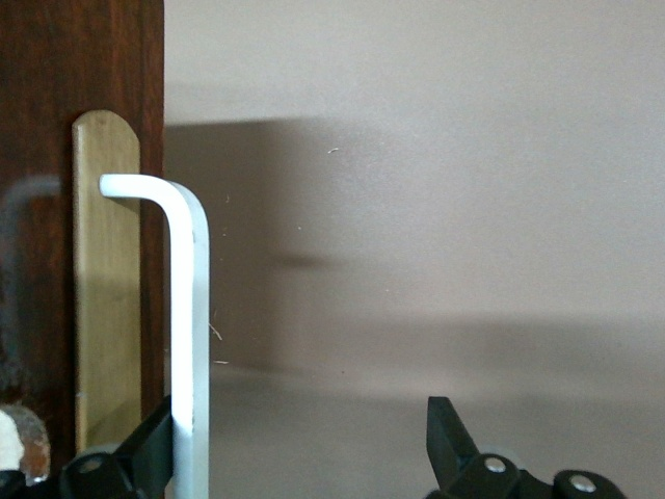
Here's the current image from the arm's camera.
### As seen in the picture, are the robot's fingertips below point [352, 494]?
No.

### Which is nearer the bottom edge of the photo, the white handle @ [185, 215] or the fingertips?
The fingertips.

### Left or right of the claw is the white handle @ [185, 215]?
Left.

